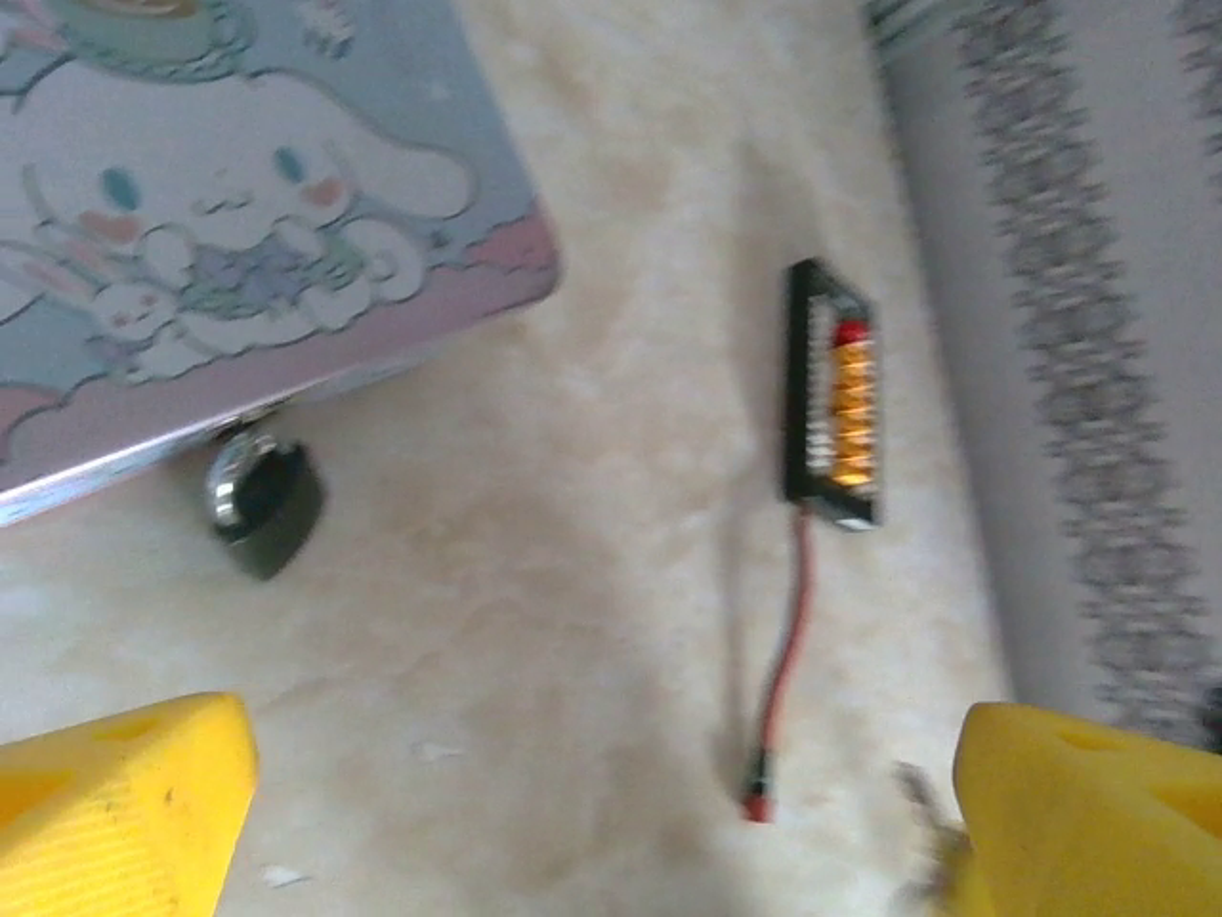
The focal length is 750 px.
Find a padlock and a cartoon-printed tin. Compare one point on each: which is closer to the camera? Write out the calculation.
Padlock: at (264, 488), depth ≈ 18.8 cm
Cartoon-printed tin: at (264, 195), depth ≈ 15.7 cm
Depths: 15.7 < 18.8
Answer: cartoon-printed tin
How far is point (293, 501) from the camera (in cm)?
19.6
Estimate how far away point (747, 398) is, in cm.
38.3
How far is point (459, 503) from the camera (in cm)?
26.0
